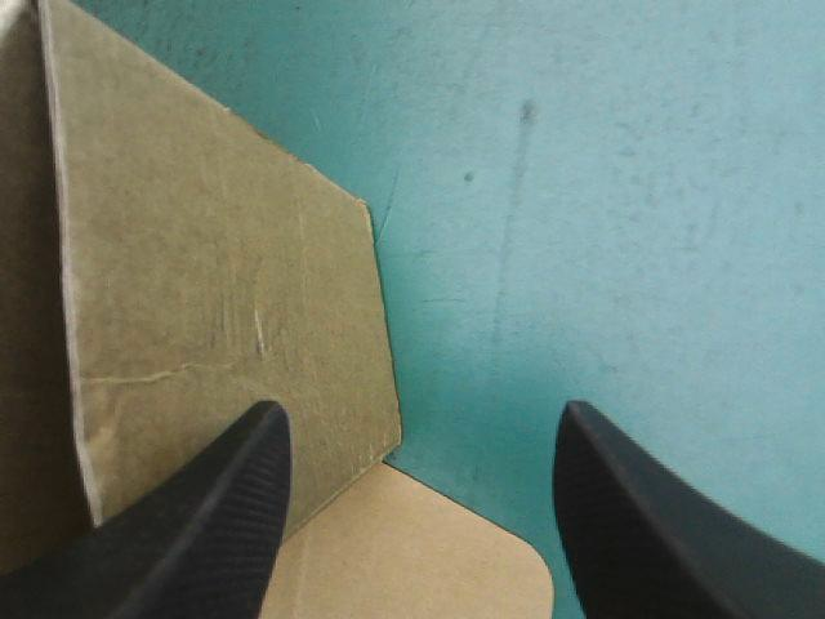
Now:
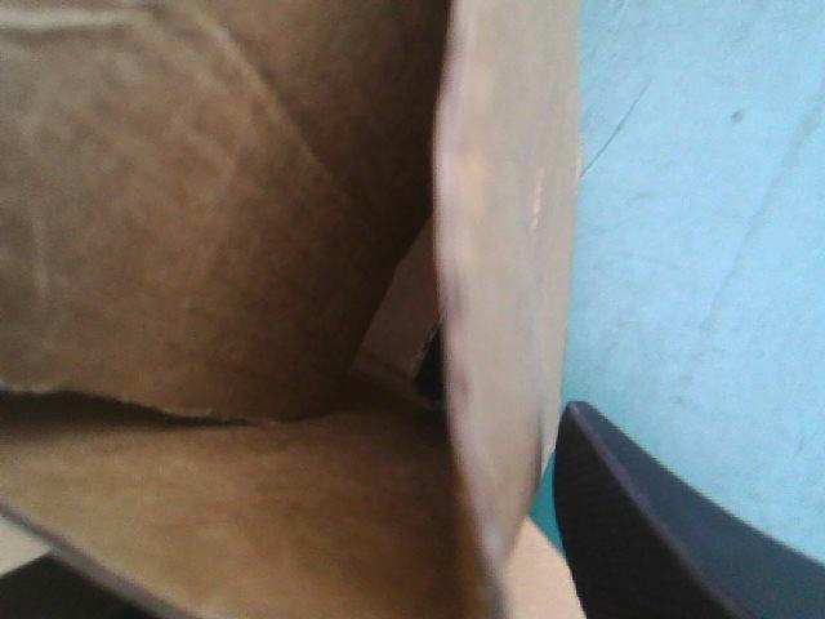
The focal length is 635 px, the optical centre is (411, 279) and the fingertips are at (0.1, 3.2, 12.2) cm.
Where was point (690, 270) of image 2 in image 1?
[471, 299]
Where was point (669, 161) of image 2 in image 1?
[432, 223]
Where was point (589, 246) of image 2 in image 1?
[394, 302]
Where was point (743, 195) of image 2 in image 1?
[490, 234]
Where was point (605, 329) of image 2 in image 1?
[425, 361]
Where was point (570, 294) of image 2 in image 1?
[391, 345]
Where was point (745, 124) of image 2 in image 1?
[476, 181]
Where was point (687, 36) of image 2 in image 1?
[416, 126]
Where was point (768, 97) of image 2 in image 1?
[486, 157]
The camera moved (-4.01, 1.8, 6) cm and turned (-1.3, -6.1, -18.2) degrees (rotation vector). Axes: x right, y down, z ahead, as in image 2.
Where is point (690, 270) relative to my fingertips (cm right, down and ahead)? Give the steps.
Same point in image 1: (471, 299)
Lens distortion: small
With the camera's turn undone = (471, 299) rotated by (1.3, 6.1, 18.2) degrees = (532, 314)
Shift in x = 532 − 690 = -158 px
Pixels from centre = 532 − 411 = 121 px
Depth = (focal length × move right − pixels from centre × move ahead) ÷ shift = (635 × (-4.01) − 121 × 6) ÷ (-158) = (-2546.35 − 726) ÷ (-158) = -3272.35 ÷ (-158) = 20.7 cm
Right of the camera = (x − centre x) × depth ÷ focal length = (690 − 411) × 20.7 ÷ 635 = 9.1 cm
Down from the camera = (y − centre y) × depth ÷ focal length = (270 − 279) × 20.7 ÷ 635 = -0.3 cm
From the fingertips = (right, down, depth) − fingertips = (9.1, -0.3, 20.7) − (0.1, 3.2, 12.2) = (9.0, -3.5, 8.5) cm
Between the fingers? no
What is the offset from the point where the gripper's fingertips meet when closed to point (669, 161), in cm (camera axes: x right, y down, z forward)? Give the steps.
Same point in image 1: (432, 223)
Lens distortion: small
With the camera's turn undone = (432, 223) rotated by (1.3, 6.1, 18.2) degrees = (518, 228)
Shift in x = 518 − 669 = -151 px
Pixels from centre = 518 − 411 = 107 px
Depth = (focal length × move right − pixels from centre × move ahead) ÷ shift = (635 × (-4.01) − 107 × 6) ÷ (-151) = (-2546.35 − 642) ÷ (-151) = -3188.35 ÷ (-151) = 21.1 cm
Right of the camera = (x − centre x) × depth ÷ focal length = (669 − 411) × 21.1 ÷ 635 = 8.6 cm
Down from the camera = (y − centre y) × depth ÷ focal length = (161 − 279) × 21.1 ÷ 635 = -3.9 cm
From the fingertips = (right, down, depth) − fingertips = (8.6, -3.9, 21.1) − (0.1, 3.2, 12.2) = (8.5, -7.1, 8.9) cm
Between the fingers? no
